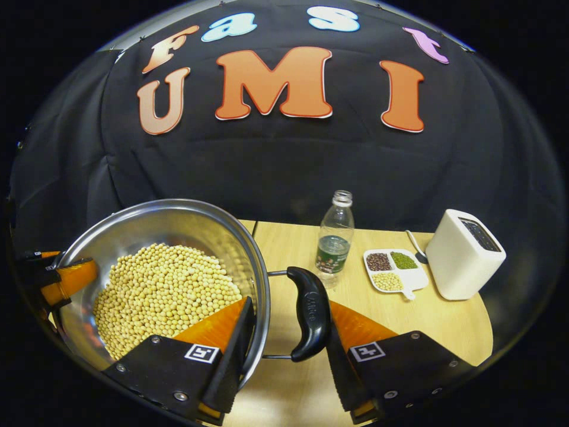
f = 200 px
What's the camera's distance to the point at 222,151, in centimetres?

It's roughly 56.1 centimetres from the lens.

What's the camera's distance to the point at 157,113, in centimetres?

It's roughly 46.1 centimetres from the lens.

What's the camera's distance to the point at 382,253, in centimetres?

It's roughly 44.6 centimetres from the lens.

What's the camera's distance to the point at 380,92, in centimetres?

It's roughly 40.9 centimetres from the lens.

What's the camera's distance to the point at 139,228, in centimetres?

It's roughly 19.8 centimetres from the lens.

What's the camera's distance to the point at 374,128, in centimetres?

It's roughly 48.4 centimetres from the lens.

